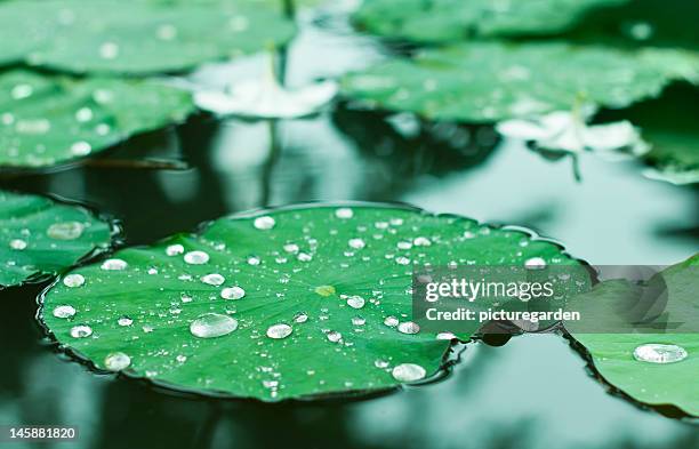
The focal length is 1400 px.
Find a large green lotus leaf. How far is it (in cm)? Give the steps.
Pixel: (278, 296)
Opposite edges: (49, 328), (575, 264)
Size in pixels = √((575 − 49)² + (328 − 264)²) = 530 px
Real size ≈ 19.9 cm
Depth = focal length × real size / size in pixels = 1400 × 19.9 / 530 = 52.6 cm
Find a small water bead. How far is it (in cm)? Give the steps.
Pixel: (659, 353)
Opposite edges: (634, 353), (688, 354)
Size in pixels = √((688 − 634)² + (354 − 353)²) = 54 px
Real size ≈ 1.9 cm
Depth = focal length × real size / size in pixels = 1400 × 1.9 / 54 = 49.3 cm
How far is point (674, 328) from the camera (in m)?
0.512
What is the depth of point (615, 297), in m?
0.533
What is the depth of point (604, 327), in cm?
51.7
